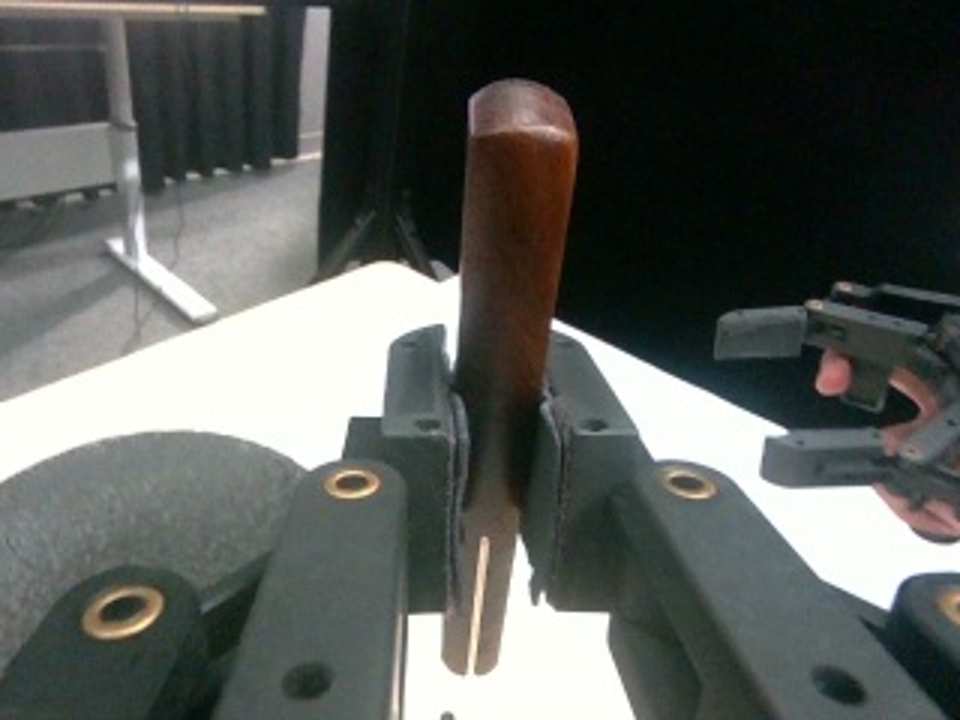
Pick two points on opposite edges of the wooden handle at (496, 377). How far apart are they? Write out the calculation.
Real size: about 1.2 cm
Opposite edges: (453, 374), (540, 380)
Size in the image = sqrt((540 - 453)^2 + (380 - 374)^2) = 87 px
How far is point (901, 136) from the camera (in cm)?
83.0
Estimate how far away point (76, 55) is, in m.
1.799
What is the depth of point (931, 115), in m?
0.805
